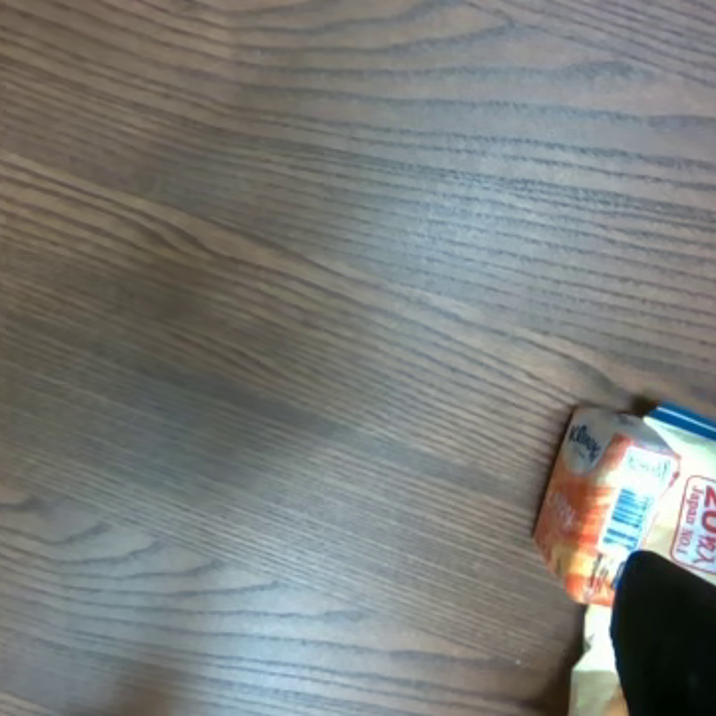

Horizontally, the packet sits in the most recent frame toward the right.
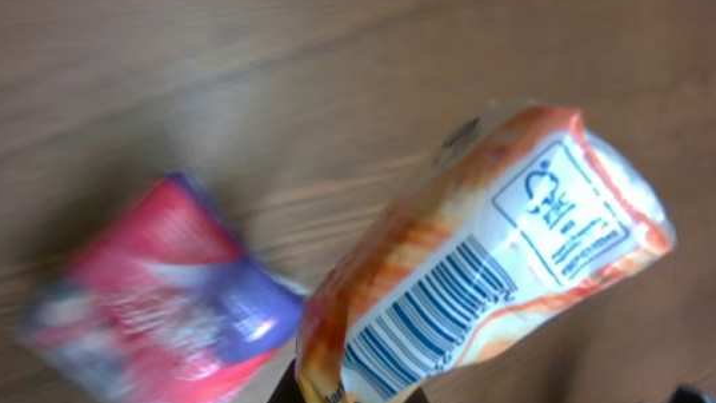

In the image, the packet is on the left.
